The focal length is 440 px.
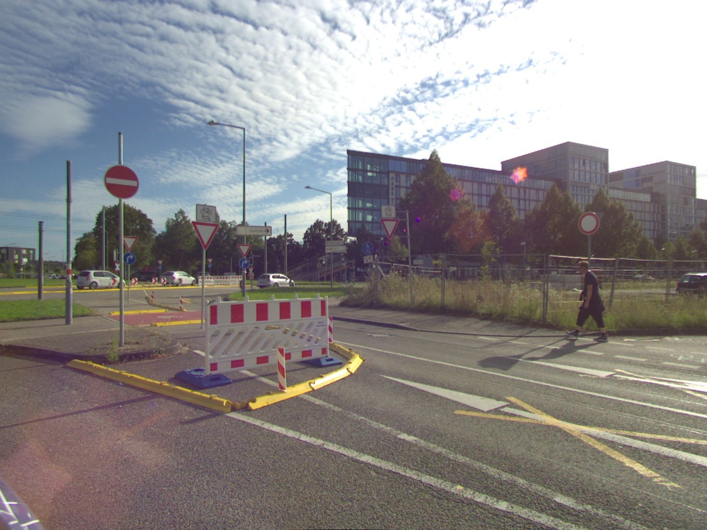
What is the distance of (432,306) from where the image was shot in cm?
1517

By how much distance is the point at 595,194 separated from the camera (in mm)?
64312

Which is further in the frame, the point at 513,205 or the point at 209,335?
the point at 513,205

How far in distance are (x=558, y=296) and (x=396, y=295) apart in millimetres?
5850

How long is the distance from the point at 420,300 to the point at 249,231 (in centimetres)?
1269

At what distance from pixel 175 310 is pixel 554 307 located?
13912mm

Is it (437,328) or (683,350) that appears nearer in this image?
(683,350)

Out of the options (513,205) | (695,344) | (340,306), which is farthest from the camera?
(513,205)

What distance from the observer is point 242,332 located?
429 inches

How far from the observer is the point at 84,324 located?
12.5 metres

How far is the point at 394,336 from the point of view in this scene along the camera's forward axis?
10.4m

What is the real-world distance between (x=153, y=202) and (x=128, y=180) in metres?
0.57

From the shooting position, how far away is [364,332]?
11313 millimetres

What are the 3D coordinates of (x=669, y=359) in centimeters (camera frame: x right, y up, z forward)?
(549, -160, 777)

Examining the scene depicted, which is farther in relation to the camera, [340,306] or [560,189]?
[560,189]

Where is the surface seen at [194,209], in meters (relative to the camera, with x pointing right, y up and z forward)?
(-4.07, 1.38, 11.17)

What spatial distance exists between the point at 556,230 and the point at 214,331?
2140 inches

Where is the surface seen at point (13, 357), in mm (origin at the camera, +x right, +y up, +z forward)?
(-5906, -1566, 7561)

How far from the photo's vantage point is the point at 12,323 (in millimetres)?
13025

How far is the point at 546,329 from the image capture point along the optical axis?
1145cm

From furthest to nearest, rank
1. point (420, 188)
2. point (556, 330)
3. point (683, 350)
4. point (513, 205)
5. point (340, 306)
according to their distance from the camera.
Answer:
point (513, 205) > point (420, 188) > point (340, 306) > point (556, 330) > point (683, 350)

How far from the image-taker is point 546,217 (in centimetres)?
5771

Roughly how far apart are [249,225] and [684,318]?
20.0 meters
